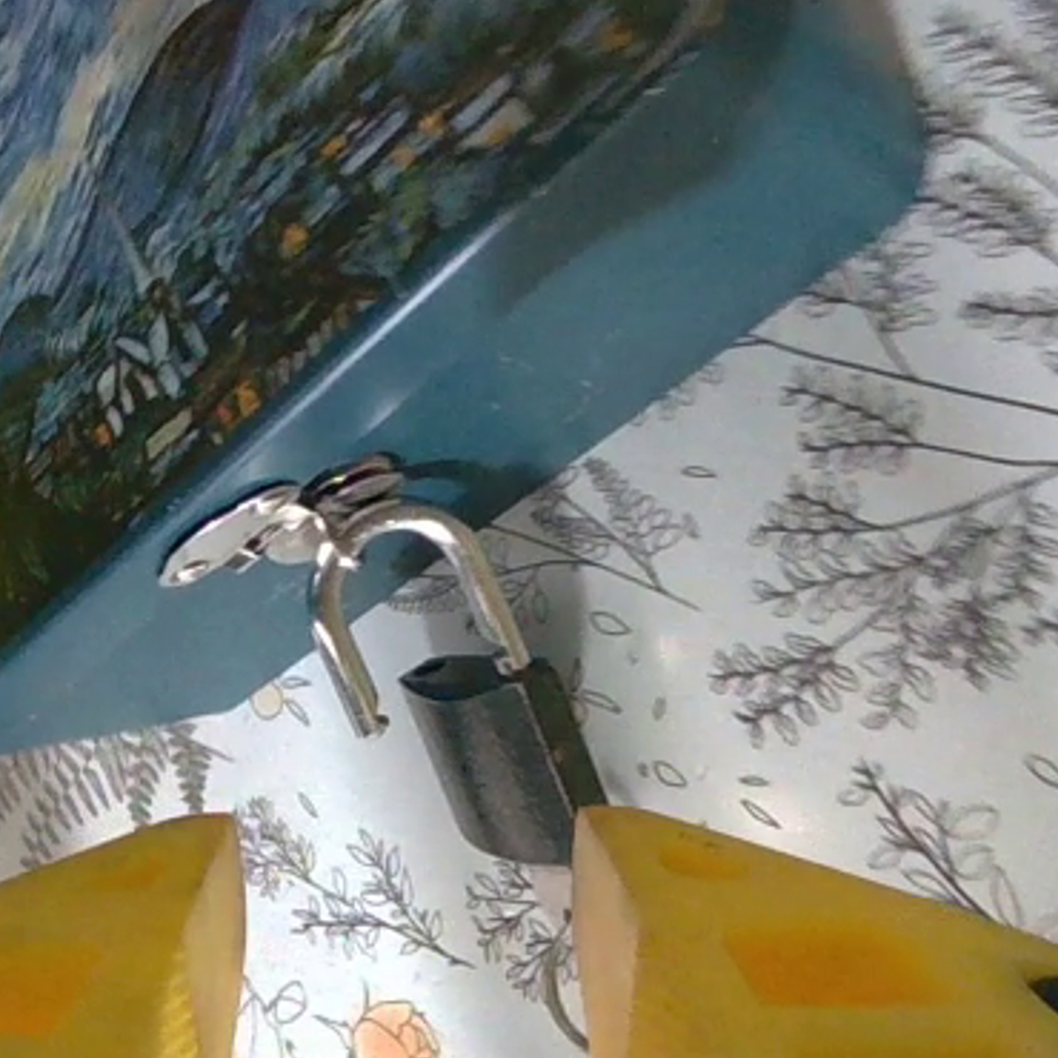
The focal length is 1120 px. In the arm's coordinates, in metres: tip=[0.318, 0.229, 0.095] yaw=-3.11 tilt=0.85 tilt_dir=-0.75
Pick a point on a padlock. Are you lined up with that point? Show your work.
Padlock: at (493, 742)
Where the gripper would land if lowered vertically: (768, 743)
Offset right in the picture ≈ -0.032 m
Offset up in the picture ≈ 0.000 m
Picture right, in the arm's axes = (cos(yaw), sin(yaw)) = (cos(-3.11), sin(-3.11)) = (-1.000, -0.032)
Picture up, in the arm's axes = (-sin(yaw), cos(yaw)) = (0.032, -1.000)
Move = offset right × picture right + offset up × picture up = -0.032 × (-1.000, -0.032) + 0.000 × (0.032, -1.000) = (0.032, 0.001) m
New position = tip + move = (0.318, 0.229) + (0.032, 0.001) = (0.350, 0.230) m
Distance to move = √(0.032² + 0.001²) = 0.032 m
Lined up (within 0.02 m)? 0.032 ≥ 0.02, so no
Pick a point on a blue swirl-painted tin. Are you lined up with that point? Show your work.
Blue swirl-painted tin: at (247, 184)
Where the gripper would land if lowered vertically: (768, 743)
Offset right in the picture ≈ -0.024 m
Offset up in the picture ≈ 0.066 m
Picture right, in the arm's axes = (cos(yaw), sin(yaw)) = (cos(-3.11), sin(-3.11)) = (-1.000, -0.032)
Picture up, in the arm's axes = (-sin(yaw), cos(yaw)) = (0.032, -1.000)
Move = offset right × picture right + offset up × picture up = -0.024 × (-1.000, -0.032) + 0.066 × (0.032, -1.000) = (0.026, -0.065) m
New position = tip + move = (0.318, 0.229) + (0.026, -0.065) = (0.344, 0.164) m
Distance to move = √(0.026² + (-0.065)²) = 0.070 m
Lined up (within 0.02 m)? 0.070 ≥ 0.02, so no
